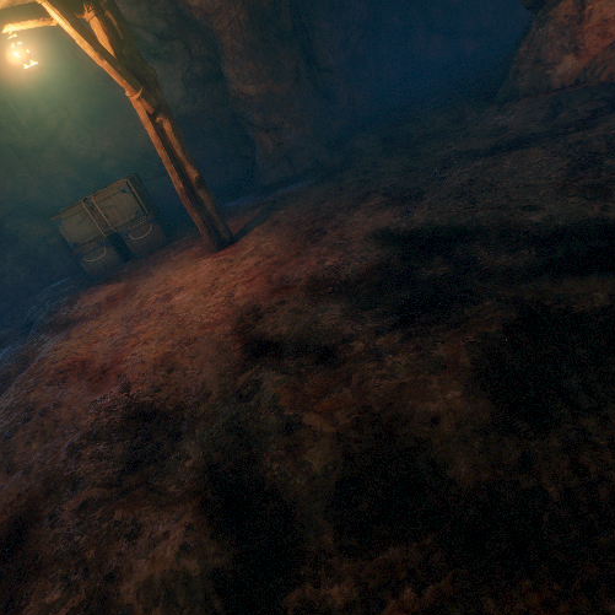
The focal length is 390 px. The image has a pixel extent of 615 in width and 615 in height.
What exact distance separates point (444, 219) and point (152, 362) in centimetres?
398

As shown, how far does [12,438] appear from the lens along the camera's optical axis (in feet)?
13.8

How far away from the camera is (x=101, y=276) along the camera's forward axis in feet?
31.9

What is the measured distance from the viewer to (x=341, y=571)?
2.03 meters

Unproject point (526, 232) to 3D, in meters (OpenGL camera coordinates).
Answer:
(2.16, 0.73, -4.21)

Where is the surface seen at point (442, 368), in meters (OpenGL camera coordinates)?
(0.97, -0.46, -2.94)

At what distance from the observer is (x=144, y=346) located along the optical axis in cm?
515

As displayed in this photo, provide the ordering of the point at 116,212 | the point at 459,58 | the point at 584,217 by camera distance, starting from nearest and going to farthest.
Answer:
the point at 584,217, the point at 116,212, the point at 459,58

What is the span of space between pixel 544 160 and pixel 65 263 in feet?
38.5

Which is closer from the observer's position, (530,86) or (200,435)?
(200,435)

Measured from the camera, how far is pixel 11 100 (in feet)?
33.4

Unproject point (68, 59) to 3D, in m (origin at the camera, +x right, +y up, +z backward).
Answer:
(-6.28, 6.43, -10.19)

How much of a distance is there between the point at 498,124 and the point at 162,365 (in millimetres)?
6952

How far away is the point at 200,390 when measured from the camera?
3.91 metres

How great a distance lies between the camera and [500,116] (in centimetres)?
766

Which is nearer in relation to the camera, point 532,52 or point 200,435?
point 200,435

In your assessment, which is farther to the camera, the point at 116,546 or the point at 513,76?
the point at 513,76

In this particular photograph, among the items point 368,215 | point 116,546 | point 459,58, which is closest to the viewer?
point 116,546

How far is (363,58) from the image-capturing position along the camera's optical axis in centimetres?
1457

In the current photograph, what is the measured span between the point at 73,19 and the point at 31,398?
519 centimetres

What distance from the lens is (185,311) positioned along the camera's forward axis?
18.7ft

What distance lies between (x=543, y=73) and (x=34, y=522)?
9.75 meters

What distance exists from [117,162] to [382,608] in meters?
13.7
